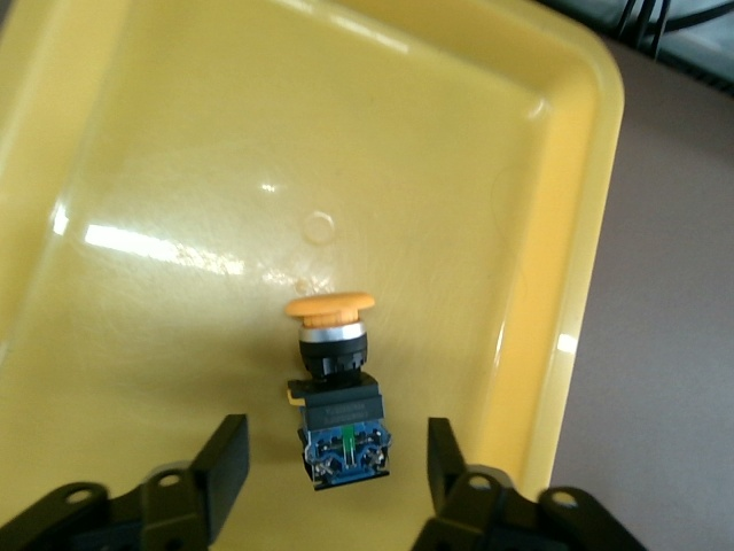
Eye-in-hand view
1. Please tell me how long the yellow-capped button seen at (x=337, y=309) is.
3.6cm.
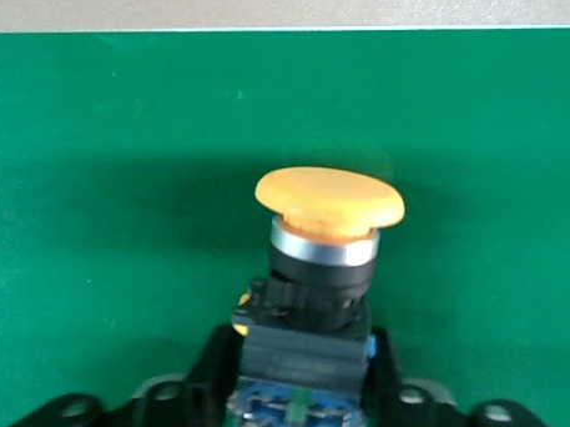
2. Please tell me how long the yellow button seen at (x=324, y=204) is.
3.8cm.
